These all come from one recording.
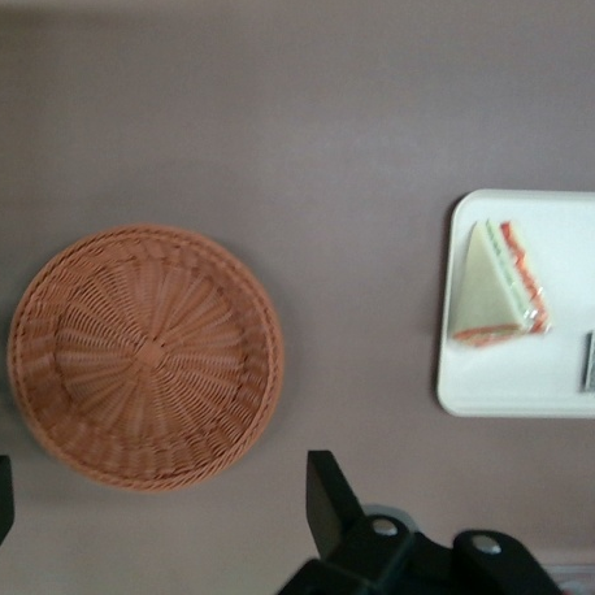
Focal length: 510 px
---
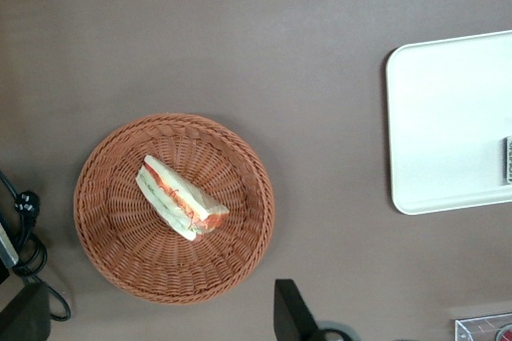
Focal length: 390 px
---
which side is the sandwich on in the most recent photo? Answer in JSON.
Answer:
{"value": "left"}
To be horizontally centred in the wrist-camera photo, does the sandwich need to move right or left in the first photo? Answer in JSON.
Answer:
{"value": "left"}
